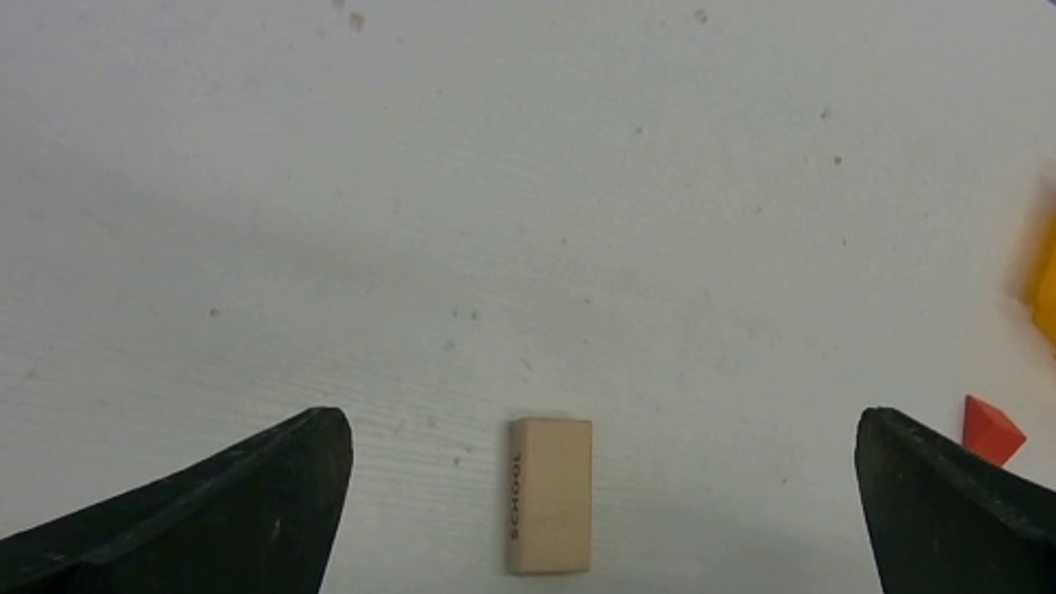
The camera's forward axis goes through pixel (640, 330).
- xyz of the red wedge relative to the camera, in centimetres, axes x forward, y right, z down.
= (47.4, 19.8, 5.7)
